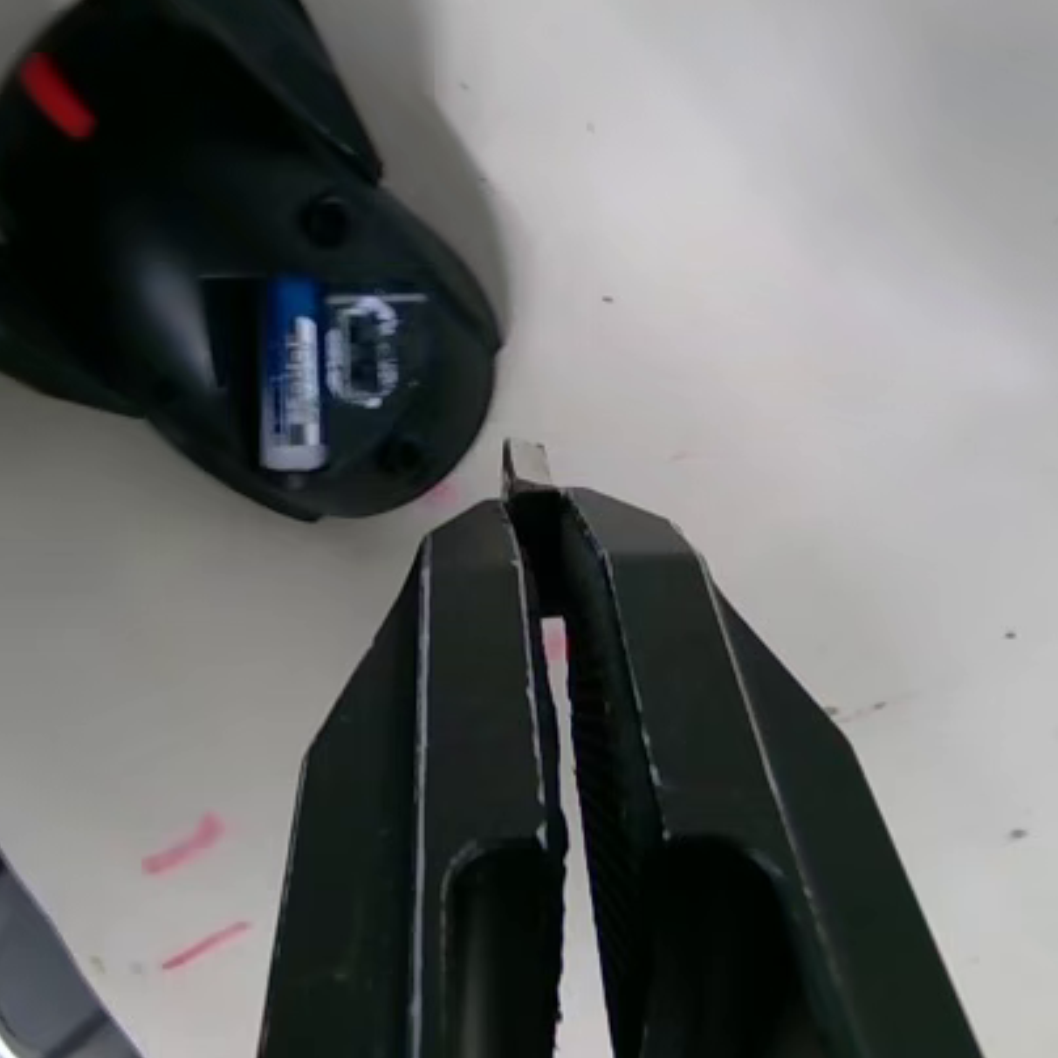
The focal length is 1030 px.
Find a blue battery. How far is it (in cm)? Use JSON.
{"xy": [291, 365], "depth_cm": 17.4}
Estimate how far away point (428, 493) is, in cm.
19.7
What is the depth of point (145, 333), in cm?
17.7
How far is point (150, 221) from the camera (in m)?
0.17
